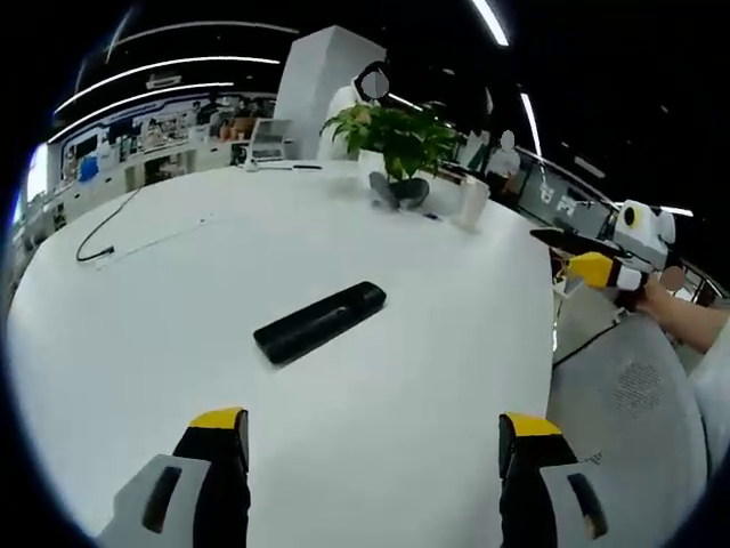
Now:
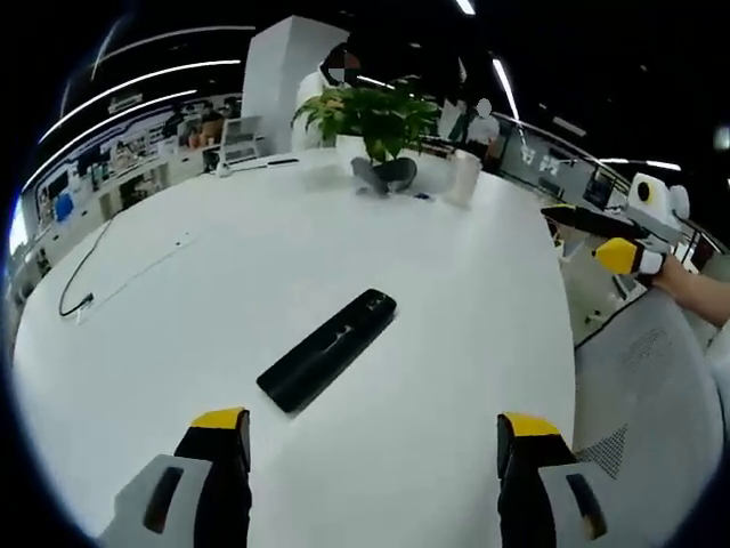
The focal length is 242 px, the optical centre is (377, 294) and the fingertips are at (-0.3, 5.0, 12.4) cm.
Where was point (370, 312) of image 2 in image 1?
[363, 299]
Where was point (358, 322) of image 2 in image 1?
[351, 304]
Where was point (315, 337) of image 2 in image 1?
[312, 309]
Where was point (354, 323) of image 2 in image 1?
[346, 305]
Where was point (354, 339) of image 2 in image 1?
[344, 317]
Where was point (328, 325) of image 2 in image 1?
[324, 303]
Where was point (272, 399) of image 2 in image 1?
[264, 349]
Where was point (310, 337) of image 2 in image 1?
[309, 308]
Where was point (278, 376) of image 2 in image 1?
[274, 333]
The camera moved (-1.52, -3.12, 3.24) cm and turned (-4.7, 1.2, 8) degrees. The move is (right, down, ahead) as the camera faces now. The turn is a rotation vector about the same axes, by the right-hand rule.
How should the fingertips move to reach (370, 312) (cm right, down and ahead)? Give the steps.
Match in image 1: (363, 299)
Lens distortion: small
Without the rotation = (363, 299) rotated by (4.7, -1.2, -8) degrees = (357, 281)
Disparity in y = 281 - 312 = -31 px
Pixels from centre = 281 - 294 = -13 px
Depth = (focal length * move down - pixels from centre * move ahead) / disparity = (242 * (-3.12) - (-13) * 3.24) / (-31) = (-755.04 - (-42.12)) / (-31) = -712.92 / (-31) = 23.0 cm
Right of the camera = (x - centre x) * depth / focal length = (370 - 377) * 23.0 / 242 = -0.7 cm
Down from the camera = (y - centre y) * depth / focal length = (312 - 294) * 23.0 / 242 = 1.7 cm
From the fingertips = (right, down, depth) - fingertips = (-0.7, 1.7, 23.0) - (-0.3, 5.0, 12.4) = (-0.4, -3.3, 10.6) cm
Between the fingers? no
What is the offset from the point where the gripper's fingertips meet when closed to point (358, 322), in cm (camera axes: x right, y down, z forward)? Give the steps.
Match in image 1: (351, 304)
Lens distortion: small
Without the rotation = (351, 304) rotated by (4.7, -1.2, -8) degrees = (346, 288)
Disparity in y = 288 - 322 = -34 px
Pixels from centre = 288 - 294 = -6 px
Depth = (focal length * move down - pixels from centre * move ahead) / disparity = (242 * (-3.12) - (-6) * 3.24) / (-34) = (-755.04 - (-19.44)) / (-34) = -735.6 / (-34) = 21.6 cm
Right of the camera = (x - centre x) * depth / focal length = (358 - 377) * 21.6 / 242 = -1.7 cm
Down from the camera = (y - centre y) * depth / focal length = (322 - 294) * 21.6 / 242 = 2.5 cm
From the fingertips = (right, down, depth) - fingertips = (-1.7, 2.5, 21.6) - (-0.3, 5.0, 12.4) = (-1.4, -2.5, 9.2) cm
Between the fingers? no
